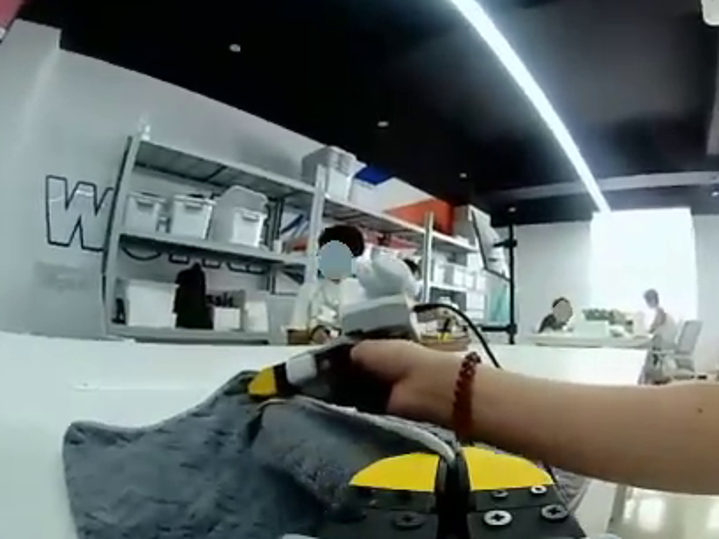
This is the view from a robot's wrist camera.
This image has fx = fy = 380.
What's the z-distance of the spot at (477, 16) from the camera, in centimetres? 169.4 cm
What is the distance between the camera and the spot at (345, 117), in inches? 132.9 in
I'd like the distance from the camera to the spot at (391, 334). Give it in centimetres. 32.7 cm
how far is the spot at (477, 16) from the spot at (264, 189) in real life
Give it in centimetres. 209.4 cm
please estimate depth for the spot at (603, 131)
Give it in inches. 125.2 in
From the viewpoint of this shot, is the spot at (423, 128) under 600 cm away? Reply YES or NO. YES
